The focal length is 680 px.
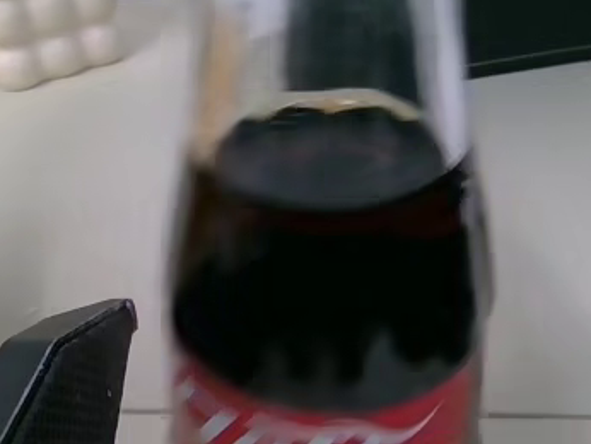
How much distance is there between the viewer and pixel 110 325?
87 mm

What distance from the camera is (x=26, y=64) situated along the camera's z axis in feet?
1.360

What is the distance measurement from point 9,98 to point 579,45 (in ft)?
1.173

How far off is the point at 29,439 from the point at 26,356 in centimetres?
1.2

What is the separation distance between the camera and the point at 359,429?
0.096 m

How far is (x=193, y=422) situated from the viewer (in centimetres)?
10.6

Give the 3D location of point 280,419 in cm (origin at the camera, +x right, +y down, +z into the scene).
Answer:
(-0.2, 2.9, 9.6)

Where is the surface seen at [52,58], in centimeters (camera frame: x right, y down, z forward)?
(-15.2, -10.2, 42.3)

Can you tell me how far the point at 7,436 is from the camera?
0.060m

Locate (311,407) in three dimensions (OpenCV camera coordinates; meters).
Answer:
(0.002, 0.026, 0.094)

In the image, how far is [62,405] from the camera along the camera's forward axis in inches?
2.74

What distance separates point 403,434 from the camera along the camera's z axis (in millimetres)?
99

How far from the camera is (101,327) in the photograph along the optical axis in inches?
3.32

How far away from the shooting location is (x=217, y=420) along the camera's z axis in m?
0.101
